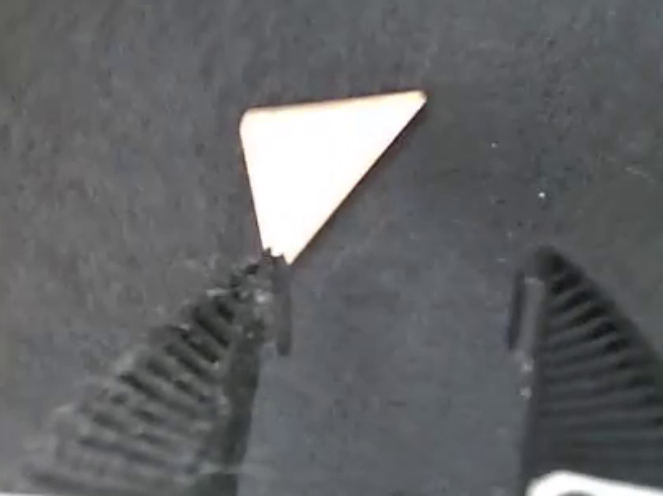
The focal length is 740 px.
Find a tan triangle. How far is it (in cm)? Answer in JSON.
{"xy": [310, 153], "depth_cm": 14.0}
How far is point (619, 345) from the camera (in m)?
0.101
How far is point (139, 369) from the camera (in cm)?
9.8
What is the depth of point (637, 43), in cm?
14.3
